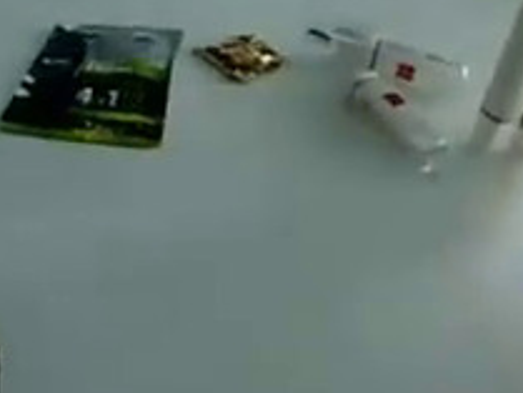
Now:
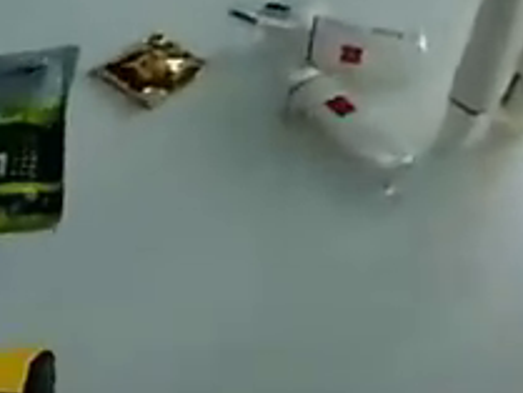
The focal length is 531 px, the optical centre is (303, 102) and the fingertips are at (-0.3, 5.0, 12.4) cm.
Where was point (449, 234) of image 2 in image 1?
[470, 205]
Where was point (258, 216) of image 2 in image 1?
[320, 168]
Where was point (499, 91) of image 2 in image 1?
[520, 108]
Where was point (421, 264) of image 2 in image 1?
[446, 221]
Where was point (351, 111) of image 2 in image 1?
[401, 104]
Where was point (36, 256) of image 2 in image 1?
[135, 168]
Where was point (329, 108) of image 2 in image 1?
[384, 99]
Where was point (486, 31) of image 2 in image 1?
[512, 58]
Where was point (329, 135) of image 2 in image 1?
[382, 121]
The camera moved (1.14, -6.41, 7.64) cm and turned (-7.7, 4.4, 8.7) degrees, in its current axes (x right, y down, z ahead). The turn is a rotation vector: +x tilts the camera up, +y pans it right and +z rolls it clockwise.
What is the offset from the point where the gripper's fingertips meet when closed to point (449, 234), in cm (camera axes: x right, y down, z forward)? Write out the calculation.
Same point in image 1: (470, 205)
Lens distortion: small
With the camera's turn undone = (470, 205) rotated by (7.7, -4.4, -8.7) degrees = (432, 109)
Shift in y = 109 − 234 = -125 px
Pixels from centre = 109 − 102 = 7 px
Depth = (focal length × move down − pixels from centre × move ahead) / shift = (531 × (-6.41) − 7 × 7.64) / (-125) = (-3403.71 − 53.48) / (-125) = -3457.19 / (-125) = 27.7 cm
Right of the camera ≈ 8.0 cm
Down from the camera ≈ 7.2 cm
Offset = (right, down, depth) − fingertips = (8.0, 7.2, 27.7) − (-0.3, 5.0, 12.4) = (8.3, 2.2, 15.3) cm
Would closing now pinch that exact spot? no
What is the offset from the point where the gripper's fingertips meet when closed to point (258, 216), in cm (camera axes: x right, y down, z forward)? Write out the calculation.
Same point in image 1: (320, 168)
Lens distortion: small
With the camera's turn undone = (320, 168) rotated by (7.7, -4.4, -8.7) degrees = (284, 96)
Shift in y = 96 − 216 = -120 px
Pixels from centre = 96 − 102 = -6 px
Depth = (focal length × move down − pixels from centre × move ahead) / shift = (531 × (-6.41) − (-6) × 7.64) / (-120) = (-3403.71 − (-45.84)) / (-120) = -3357.87 / (-120) = 28.0 cm
Right of the camera = (x − centre x) × depth / focal length = (258 − 303) × 28.0 / 531 = -2.4 cm
Down from the camera = (y − centre y) × depth / focal length = (216 − 102) × 28.0 / 531 = 6.0 cm
Offset = (right, down, depth) − fingertips = (-2.4, 6.0, 28.0) − (-0.3, 5.0, 12.4) = (-2.1, 1.0, 15.6) cm
Would closing now pinch that exact spot? no
